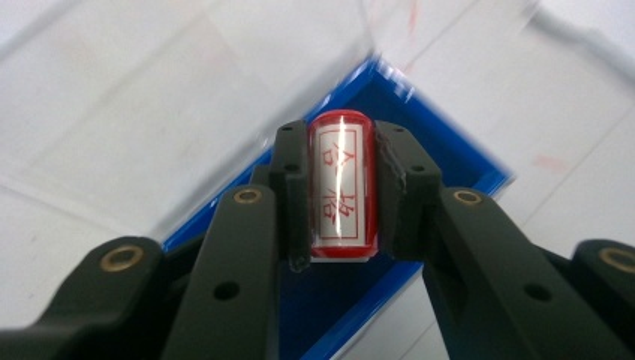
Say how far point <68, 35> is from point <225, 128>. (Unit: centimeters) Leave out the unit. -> 11.7
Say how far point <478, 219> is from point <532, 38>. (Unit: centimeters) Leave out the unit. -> 14.7
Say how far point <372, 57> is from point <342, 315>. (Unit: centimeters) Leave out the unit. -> 11.5
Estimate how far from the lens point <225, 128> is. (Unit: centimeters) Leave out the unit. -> 16.9
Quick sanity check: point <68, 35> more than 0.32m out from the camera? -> Nope.
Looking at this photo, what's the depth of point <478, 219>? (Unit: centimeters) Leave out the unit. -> 7.1
